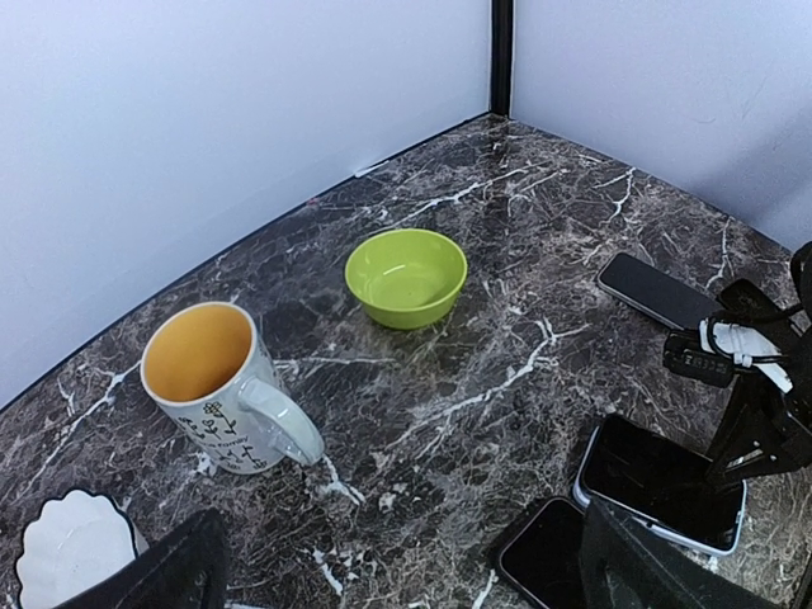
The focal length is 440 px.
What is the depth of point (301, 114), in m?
0.539
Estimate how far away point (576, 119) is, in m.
0.712
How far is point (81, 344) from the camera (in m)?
0.460
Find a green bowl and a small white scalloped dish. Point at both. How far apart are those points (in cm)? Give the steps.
Green bowl: at (404, 273), depth ≈ 45.0 cm
Small white scalloped dish: at (80, 542), depth ≈ 26.8 cm
Offset across the image ≈ 36.8 cm
Depth offset = 45.0 − 26.8 = 18.2 cm
Total distance = √(offset across the image² + depth offset²) = √(36.8² + 18.2²) = 41.1 cm
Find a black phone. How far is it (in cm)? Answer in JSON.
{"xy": [636, 468], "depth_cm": 28.3}
